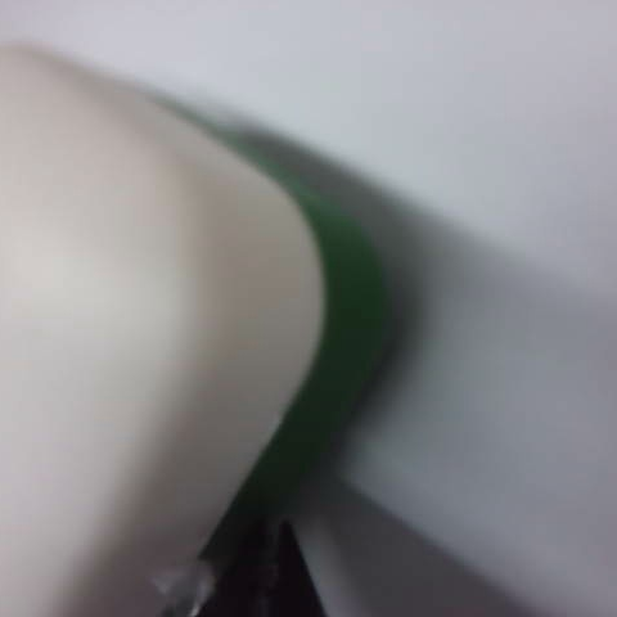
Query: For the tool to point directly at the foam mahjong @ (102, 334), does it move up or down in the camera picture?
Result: Up.
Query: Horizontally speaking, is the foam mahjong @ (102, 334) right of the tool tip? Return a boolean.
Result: False
